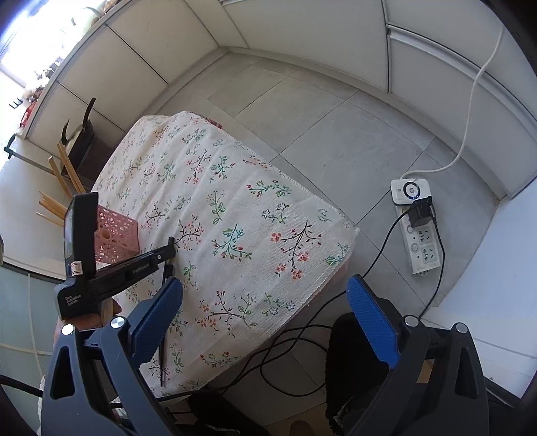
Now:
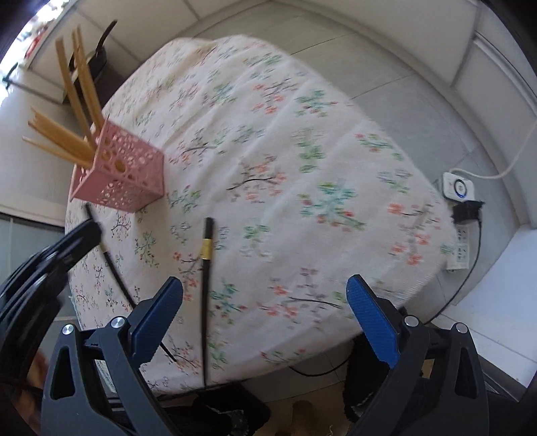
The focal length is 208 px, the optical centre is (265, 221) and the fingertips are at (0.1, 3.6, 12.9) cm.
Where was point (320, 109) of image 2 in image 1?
[223, 173]
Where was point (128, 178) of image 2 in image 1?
[112, 242]
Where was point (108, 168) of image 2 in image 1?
[98, 236]
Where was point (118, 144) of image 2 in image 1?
[103, 219]
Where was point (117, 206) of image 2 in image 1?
[110, 261]
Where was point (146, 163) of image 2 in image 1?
[125, 230]
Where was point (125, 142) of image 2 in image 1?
[108, 217]
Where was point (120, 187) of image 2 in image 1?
[108, 248]
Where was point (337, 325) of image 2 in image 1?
[243, 331]
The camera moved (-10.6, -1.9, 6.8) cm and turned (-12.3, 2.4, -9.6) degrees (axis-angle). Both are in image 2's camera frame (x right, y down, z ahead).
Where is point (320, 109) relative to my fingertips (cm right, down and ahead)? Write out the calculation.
Match in image 1: (223, 173)
Lens distortion: too large to triangulate
Depth ≈ 18.2 cm
Right of the camera ≈ 5.6 cm
Down from the camera ≈ -11.3 cm
From the fingertips = (right, down, depth) - fingertips = (5.6, -11.3, 18.2) - (0.1, 3.6, 12.9) = (5.5, -14.9, 5.3) cm
Would the fingertips close on that exact spot? no
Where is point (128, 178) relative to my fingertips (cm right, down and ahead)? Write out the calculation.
Match in image 1: (112, 242)
Lens distortion: too large to triangulate
Depth ≈ 18.1 cm
Right of the camera ≈ -14.4 cm
Down from the camera ≈ -4.6 cm
From the fingertips = (right, down, depth) - fingertips = (-14.4, -4.6, 18.1) - (0.1, 3.6, 12.9) = (-14.5, -8.2, 5.2) cm
Would the fingertips close on that exact spot? no
